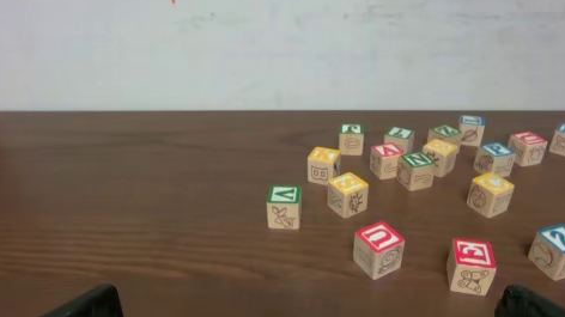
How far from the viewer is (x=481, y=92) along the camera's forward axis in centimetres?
59.0

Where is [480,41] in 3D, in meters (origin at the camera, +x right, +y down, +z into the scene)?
(0.289, -0.171, 0.553)

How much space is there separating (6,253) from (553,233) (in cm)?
47.8

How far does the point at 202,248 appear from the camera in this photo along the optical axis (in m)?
0.35

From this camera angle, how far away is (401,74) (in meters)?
0.59

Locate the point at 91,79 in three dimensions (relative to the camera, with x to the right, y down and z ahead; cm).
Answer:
(-30.0, -12.4, 63.2)

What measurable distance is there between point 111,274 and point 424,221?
28.7 centimetres

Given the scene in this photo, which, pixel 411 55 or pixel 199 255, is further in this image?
pixel 411 55

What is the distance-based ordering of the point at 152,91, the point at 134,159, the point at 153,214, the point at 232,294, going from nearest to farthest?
the point at 232,294 → the point at 153,214 → the point at 134,159 → the point at 152,91

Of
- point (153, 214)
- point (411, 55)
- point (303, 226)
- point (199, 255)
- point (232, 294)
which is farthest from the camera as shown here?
point (411, 55)

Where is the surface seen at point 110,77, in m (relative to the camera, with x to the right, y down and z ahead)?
(-0.268, -0.127, 0.627)

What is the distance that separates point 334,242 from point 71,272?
22.9 centimetres

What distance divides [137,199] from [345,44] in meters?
0.36

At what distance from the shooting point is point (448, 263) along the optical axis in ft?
1.02

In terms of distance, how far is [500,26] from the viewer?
54.0cm

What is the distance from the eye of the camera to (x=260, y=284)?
1.031ft

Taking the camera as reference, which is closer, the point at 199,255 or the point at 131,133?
the point at 199,255

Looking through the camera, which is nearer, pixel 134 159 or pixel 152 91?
pixel 134 159

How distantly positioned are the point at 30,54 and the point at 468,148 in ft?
2.15

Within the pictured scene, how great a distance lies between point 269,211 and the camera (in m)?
0.36

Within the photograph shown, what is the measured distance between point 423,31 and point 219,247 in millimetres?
419

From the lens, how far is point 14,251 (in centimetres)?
36.4

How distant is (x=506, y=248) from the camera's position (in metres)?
0.33
